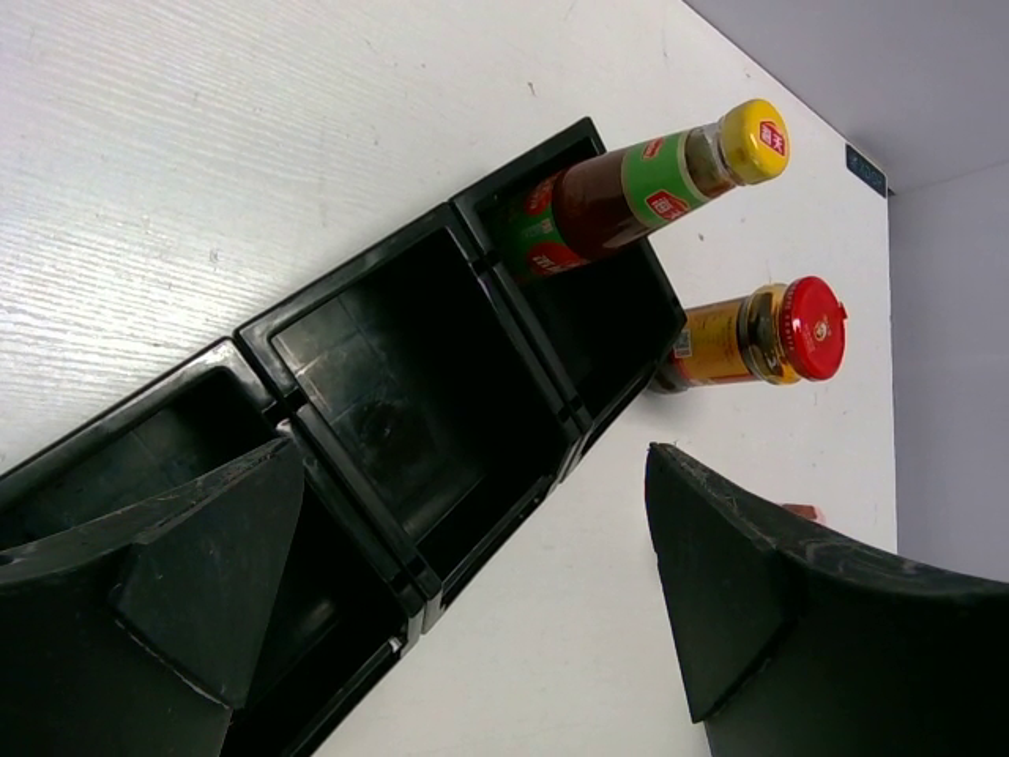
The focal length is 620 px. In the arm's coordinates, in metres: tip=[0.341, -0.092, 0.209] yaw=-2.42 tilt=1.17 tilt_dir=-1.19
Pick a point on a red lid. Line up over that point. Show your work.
Red lid: pixel (814, 316)
Spot straight below the gripper: (240, 470)
Gap right in the image ≈ 0.293 m
Gap up in the image ≈ 0.095 m
Image right, in the arm's axes = (cos(yaw), sin(yaw)) = (cos(-2.42), sin(-2.42)) = (-0.751, -0.661)
Image up, in the arm's axes = (-sin(yaw), cos(yaw)) = (0.661, -0.751)
Move = gap right * image right + gap up * image up = 0.293 * (-0.751, -0.661) + 0.095 * (0.661, -0.751) = (-0.157, -0.265) m
Goal = tip + move = (0.341, -0.092) + (-0.157, -0.265) = (0.184, -0.357) m
Distance to move = sqrt((-0.157)^2 + (-0.265)^2) = 0.308 m
Lined up before the move (within 0.02 m)? 0.308 >= 0.02, so no
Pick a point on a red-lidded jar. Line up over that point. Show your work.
Red-lidded jar: pixel (779, 335)
Spot straight below the gripper: (240, 470)
Gap right in the image ≈ 0.275 m
Gap up in the image ≈ 0.083 m
Image right, in the arm's axes = (cos(yaw), sin(yaw)) = (cos(-2.42), sin(-2.42)) = (-0.751, -0.661)
Image up, in the arm's axes = (-sin(yaw), cos(yaw)) = (0.661, -0.751)
Move = gap right * image right + gap up * image up = 0.275 * (-0.751, -0.661) + 0.083 * (0.661, -0.751) = (-0.152, -0.244) m
Goal = tip + move = (0.341, -0.092) + (-0.152, -0.244) = (0.189, -0.336) m
Distance to move = sqrt((-0.152)^2 + (-0.244)^2) = 0.287 m
Lined up before the move (within 0.02 m)? 0.287 >= 0.02, so no
